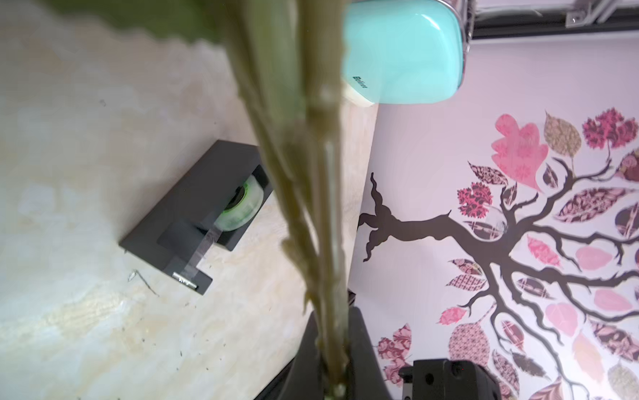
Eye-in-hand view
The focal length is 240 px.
From the camera, how far is pixel x=231, y=310?
A) 81.8 centimetres
B) 134.1 centimetres
C) 30.4 centimetres
D) 49.9 centimetres
Answer: C
Along the viewing direction, how far away is pixel x=595, y=82?
A) 31.2 centimetres
B) 48.5 centimetres
C) 20.0 centimetres
Answer: B
What's the depth to pixel x=210, y=149?
A) 15.6 centimetres
B) 10.5 centimetres
C) 34.6 centimetres
D) 23.3 centimetres
Answer: D
Next, the distance between pixel x=121, y=279 and pixel x=231, y=310.
A) 61.7 centimetres
B) 28.9 centimetres
C) 13.6 centimetres
Answer: C
Which one is closer to the lens, pixel x=267, y=272 or pixel x=516, y=334, in this image?
A) pixel x=267, y=272
B) pixel x=516, y=334
Answer: A
Along the viewing direction, how far away is pixel x=100, y=335?
A) 34.7 centimetres
B) 19.1 centimetres
C) 10.5 centimetres
Answer: B
Can you tell how far pixel x=121, y=279 is from the camera?
A) 13.4 centimetres
B) 28.5 centimetres
C) 41.5 centimetres
D) 19.5 centimetres
Answer: D
